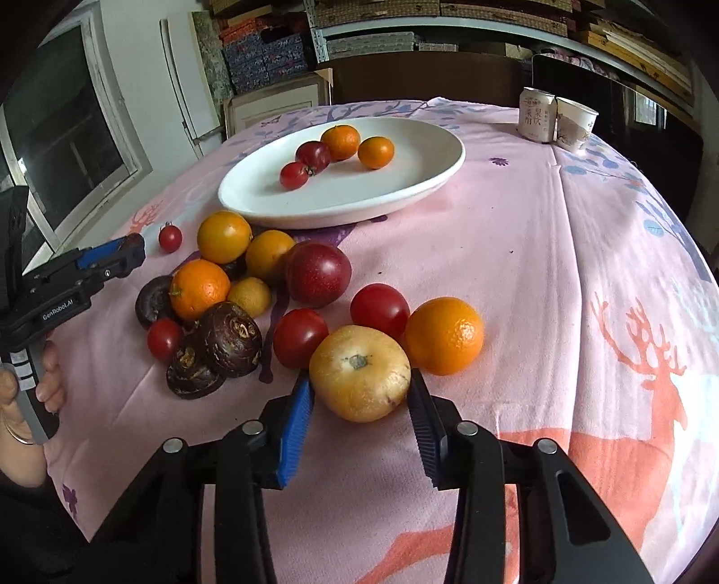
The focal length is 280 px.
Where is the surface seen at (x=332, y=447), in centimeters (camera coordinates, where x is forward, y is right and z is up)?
(11.4, -1.3, -6.4)

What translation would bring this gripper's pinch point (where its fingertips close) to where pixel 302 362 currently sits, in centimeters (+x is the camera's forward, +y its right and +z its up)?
(0.1, -3.0, 0.9)

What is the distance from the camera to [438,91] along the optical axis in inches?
33.64

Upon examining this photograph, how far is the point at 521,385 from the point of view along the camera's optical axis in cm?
11.6

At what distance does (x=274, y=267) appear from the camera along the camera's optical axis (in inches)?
6.63

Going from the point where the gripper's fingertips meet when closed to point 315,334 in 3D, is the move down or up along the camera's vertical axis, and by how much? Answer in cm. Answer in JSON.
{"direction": "up", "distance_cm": 2.3}

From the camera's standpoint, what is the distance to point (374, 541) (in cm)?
8.2

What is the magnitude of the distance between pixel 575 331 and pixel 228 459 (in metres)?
0.177

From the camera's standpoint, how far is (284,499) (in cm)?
9.8

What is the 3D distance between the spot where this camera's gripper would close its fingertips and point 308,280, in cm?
6.1

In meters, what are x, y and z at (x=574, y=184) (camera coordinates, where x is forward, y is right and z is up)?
(0.225, 0.245, 0.141)

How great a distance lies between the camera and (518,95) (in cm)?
72.9

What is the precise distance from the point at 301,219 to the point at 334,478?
0.511 feet

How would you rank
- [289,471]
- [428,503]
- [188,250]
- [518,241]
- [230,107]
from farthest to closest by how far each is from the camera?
[230,107], [188,250], [518,241], [428,503], [289,471]

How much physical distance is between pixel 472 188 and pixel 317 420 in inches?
9.38

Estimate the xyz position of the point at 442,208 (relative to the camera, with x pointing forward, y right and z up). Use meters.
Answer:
(0.217, 0.068, 0.083)

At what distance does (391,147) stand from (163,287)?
0.247 metres

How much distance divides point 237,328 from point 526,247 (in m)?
0.200

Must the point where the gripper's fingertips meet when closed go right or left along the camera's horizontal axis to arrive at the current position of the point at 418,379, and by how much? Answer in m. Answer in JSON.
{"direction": "right", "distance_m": 0.022}

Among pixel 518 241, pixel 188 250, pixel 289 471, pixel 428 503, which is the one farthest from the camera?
pixel 188 250

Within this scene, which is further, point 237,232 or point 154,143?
point 154,143

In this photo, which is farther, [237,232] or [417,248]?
[417,248]

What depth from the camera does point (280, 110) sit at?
105.8 cm

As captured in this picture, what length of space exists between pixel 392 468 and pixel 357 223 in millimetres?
176

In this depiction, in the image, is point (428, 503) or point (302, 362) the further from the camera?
point (302, 362)

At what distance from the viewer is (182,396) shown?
13.1 cm

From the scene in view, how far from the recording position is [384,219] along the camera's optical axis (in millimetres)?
214
